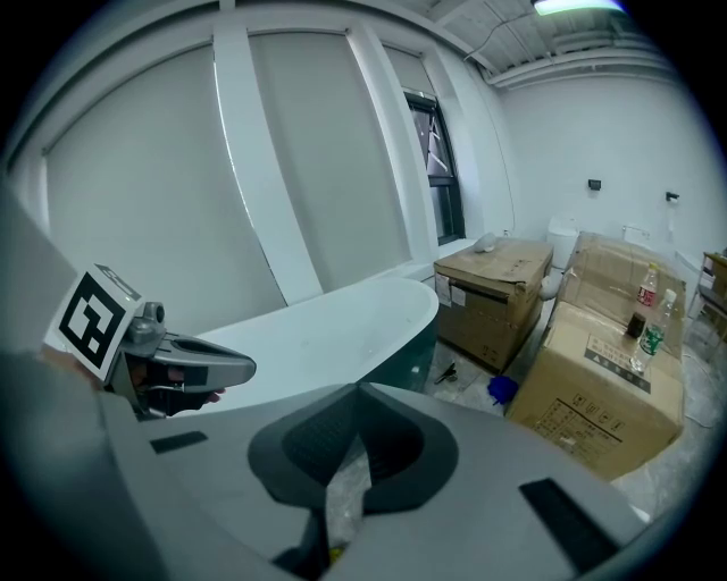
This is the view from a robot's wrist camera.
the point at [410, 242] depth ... 1279 millimetres
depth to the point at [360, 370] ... 372 millimetres
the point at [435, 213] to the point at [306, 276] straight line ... 1499 millimetres
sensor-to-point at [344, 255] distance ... 1099 millimetres
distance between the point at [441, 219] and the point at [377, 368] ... 1814 millimetres
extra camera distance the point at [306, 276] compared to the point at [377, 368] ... 480 millimetres
